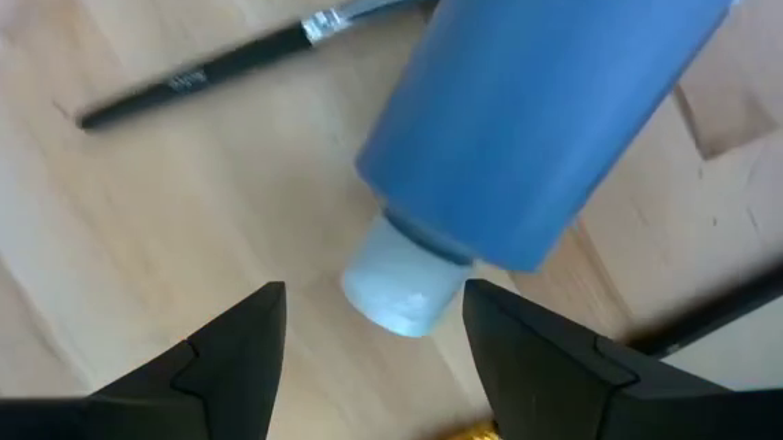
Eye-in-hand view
Prompt: For moving the white cap at (401, 281) to the blue bottle at (546, 66), state the direction in the image: up or down.
Response: up

Prompt: In terms of the image's left and right, which way does the white cap at (401, 281) go to reach the blue bottle at (546, 66)?
Response: right

Prompt: With the gripper camera view in mind, would the white cap at (401, 281) be narrower than 4.9 cm?
Response: Yes

